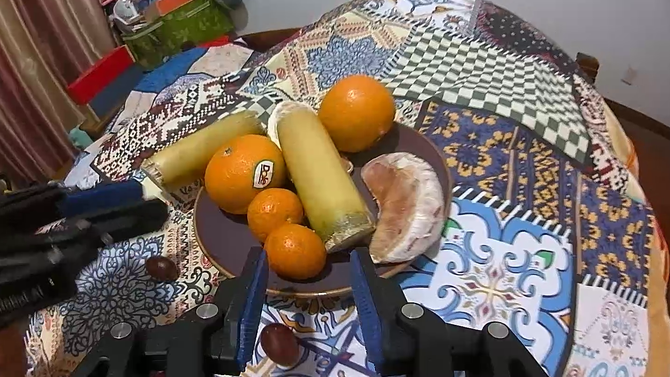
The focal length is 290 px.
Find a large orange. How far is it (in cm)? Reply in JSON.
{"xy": [357, 111], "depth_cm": 21.1}
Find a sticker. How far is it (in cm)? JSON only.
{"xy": [263, 170], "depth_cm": 19.2}
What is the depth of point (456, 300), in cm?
13.9
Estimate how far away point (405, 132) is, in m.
0.241
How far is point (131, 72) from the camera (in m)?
0.920
